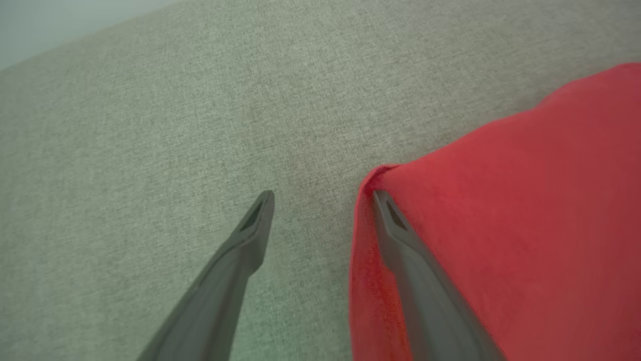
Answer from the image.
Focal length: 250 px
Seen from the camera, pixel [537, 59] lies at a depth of 0.128 m.
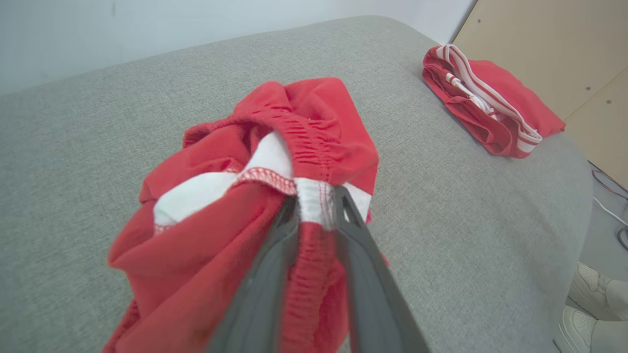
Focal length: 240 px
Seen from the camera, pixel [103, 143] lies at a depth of 0.171 m.
